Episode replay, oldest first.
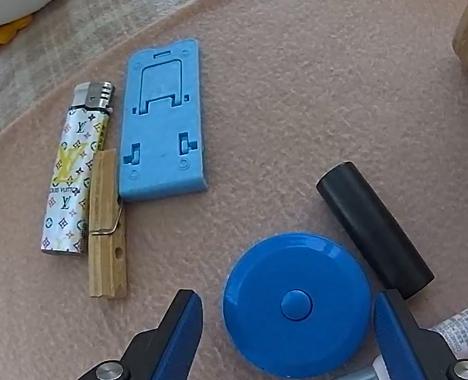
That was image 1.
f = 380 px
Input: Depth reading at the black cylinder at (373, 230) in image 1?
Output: 4.7 inches
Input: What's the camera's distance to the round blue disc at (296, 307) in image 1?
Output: 4.6 inches
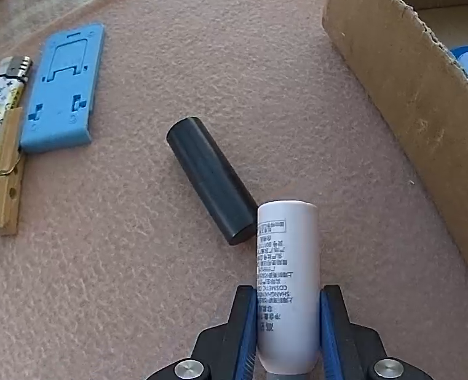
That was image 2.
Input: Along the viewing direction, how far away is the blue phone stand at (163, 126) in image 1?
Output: 6.2 inches
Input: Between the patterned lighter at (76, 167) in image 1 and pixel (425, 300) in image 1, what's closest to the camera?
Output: pixel (425, 300) in image 1
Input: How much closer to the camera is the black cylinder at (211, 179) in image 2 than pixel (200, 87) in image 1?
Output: 1.0 inches
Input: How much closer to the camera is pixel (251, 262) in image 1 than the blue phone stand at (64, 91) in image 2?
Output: 1.8 inches
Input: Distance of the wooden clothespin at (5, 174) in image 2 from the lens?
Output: 5.8 inches
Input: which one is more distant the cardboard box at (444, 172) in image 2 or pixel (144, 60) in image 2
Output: pixel (144, 60) in image 2
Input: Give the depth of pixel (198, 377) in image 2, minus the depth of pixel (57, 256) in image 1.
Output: -3.1 inches
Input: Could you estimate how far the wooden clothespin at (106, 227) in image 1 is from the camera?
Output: 5.6 inches
